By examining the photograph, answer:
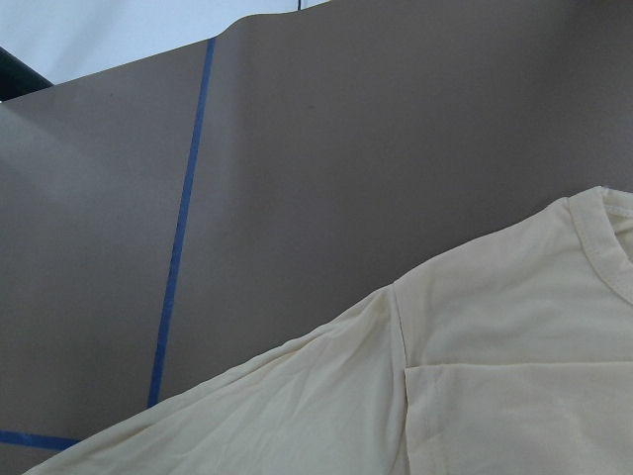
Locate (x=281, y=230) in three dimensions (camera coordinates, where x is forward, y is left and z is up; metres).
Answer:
(0.366, 0.029, 0.005)

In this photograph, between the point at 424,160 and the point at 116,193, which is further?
the point at 116,193

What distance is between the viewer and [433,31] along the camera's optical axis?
1.230 ft

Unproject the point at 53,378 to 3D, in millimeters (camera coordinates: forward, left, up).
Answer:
(404, 234, -126)

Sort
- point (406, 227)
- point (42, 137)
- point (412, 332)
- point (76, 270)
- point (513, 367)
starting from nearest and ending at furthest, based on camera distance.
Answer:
1. point (513, 367)
2. point (412, 332)
3. point (406, 227)
4. point (76, 270)
5. point (42, 137)

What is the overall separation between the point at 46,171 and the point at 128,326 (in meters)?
0.242

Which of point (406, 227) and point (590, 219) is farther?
point (406, 227)

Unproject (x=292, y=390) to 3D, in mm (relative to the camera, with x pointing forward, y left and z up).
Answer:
(314, 18, -106)

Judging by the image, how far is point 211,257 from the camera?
0.383 metres

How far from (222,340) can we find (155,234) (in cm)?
12.8

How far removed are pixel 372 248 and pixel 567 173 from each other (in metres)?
0.136

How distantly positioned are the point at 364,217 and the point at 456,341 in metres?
0.110

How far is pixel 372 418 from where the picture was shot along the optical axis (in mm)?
289

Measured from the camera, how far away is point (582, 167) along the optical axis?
0.292 m

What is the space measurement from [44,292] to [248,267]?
0.231 metres

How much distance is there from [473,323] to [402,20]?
26.3 centimetres

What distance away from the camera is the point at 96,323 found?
0.407 meters

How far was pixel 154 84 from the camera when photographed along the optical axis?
0.494 meters

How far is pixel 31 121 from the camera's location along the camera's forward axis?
566 millimetres

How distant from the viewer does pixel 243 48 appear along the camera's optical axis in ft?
1.503

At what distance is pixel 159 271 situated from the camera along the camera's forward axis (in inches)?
15.71

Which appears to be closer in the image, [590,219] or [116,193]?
[590,219]

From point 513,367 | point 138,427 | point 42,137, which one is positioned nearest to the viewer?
point 513,367
